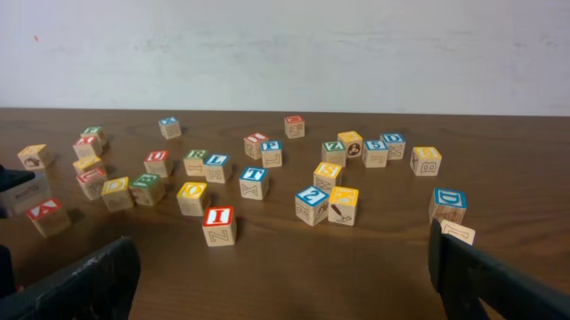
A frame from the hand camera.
After a 8 centimeters push forward along its pointing axis, is the end effector still shy of the wooden cube seen at column 218, row 226? Answer yes or no.
yes
Tell me whether the wooden cube seen at column 218, row 226 is left or right of the end effector.
left
Quick check: the red-lettered block seen at column 48, row 216 or the J-marked block seen at column 343, row 200, which is closer to the claw?
the J-marked block
